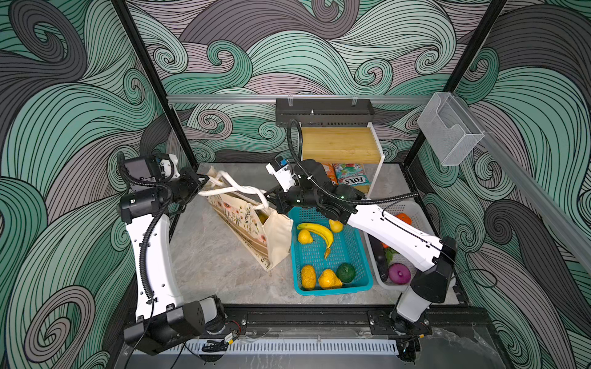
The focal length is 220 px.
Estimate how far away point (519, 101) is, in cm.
66.0
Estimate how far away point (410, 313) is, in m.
0.60
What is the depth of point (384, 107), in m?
1.02
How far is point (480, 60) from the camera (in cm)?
80.0
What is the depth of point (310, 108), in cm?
95.6
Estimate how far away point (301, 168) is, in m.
0.49
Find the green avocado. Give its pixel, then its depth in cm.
(345, 272), 80.7 cm
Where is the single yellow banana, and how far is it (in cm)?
(321, 230), 91.3 cm
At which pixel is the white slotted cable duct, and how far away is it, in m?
(225, 346), 0.727 m
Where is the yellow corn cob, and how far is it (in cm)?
(308, 277), 79.9 cm
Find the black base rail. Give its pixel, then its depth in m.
(238, 321), 0.744 m
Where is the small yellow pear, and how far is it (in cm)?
(304, 236), 90.9 cm
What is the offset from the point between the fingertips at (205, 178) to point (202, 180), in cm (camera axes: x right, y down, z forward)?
0.4, 0.9, -3.4
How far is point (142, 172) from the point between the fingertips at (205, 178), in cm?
22.0
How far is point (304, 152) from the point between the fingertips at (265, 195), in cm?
23.6
